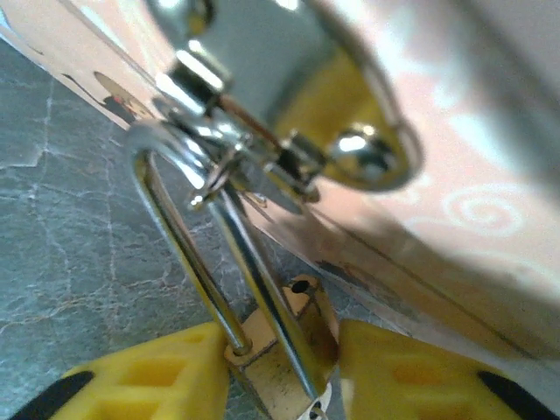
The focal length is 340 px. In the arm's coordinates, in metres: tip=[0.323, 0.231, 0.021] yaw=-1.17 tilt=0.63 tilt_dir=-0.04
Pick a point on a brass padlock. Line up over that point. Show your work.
Brass padlock: pixel (265, 372)
Where the gripper would land: (284, 335)
Error right in the image ≈ -0.008 m
Error up in the image ≈ -0.004 m
Image right, in the arm's axes = (cos(yaw), sin(yaw)) = (cos(-1.17), sin(-1.17)) = (0.390, -0.921)
Image up, in the arm's axes = (-sin(yaw), cos(yaw)) = (0.921, 0.390)
Move = error right × image right + error up × image up = -0.008 × (0.390, -0.921) + (-0.004) × (0.921, 0.390) = (-0.007, 0.006) m
New position = tip + move = (0.323, 0.231) + (-0.007, 0.006) = (0.316, 0.237) m
Distance to move = √((-0.007)² + 0.006²) = 0.009 m
Lined up before moving (within 0.02 m)? 0.009 < 0.02, so yes
